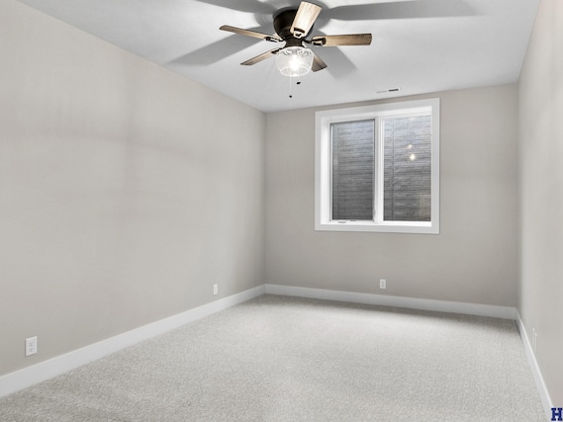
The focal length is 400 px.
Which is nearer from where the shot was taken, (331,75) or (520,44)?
(520,44)

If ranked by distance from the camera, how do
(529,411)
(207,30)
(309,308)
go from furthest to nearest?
(309,308) → (207,30) → (529,411)

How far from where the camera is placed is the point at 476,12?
8.90 feet

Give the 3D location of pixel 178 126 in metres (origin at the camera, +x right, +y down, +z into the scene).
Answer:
(-1.04, -0.85, 4.03)

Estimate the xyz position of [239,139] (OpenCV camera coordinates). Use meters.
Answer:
(-0.53, -0.90, 5.04)

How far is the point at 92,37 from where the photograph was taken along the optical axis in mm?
3140

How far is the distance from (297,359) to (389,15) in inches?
104

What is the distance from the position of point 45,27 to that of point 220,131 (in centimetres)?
212

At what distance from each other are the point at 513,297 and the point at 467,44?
267cm

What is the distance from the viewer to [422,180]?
484 centimetres

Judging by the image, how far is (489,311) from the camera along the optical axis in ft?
14.2

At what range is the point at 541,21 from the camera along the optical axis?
251cm

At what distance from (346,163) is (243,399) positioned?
11.8 feet

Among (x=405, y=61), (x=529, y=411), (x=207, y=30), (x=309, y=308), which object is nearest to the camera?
(x=529, y=411)

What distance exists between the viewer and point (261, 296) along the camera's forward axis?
17.5ft

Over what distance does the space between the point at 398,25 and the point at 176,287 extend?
3.08m

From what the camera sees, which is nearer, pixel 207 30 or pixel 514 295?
pixel 207 30

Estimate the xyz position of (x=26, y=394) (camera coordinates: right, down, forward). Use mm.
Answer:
(-1627, 1174, 2550)

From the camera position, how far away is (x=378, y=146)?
200 inches

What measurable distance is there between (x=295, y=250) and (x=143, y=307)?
7.63ft

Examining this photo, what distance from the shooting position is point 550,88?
220 cm

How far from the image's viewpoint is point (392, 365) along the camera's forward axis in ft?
9.86

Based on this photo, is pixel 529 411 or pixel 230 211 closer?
pixel 529 411
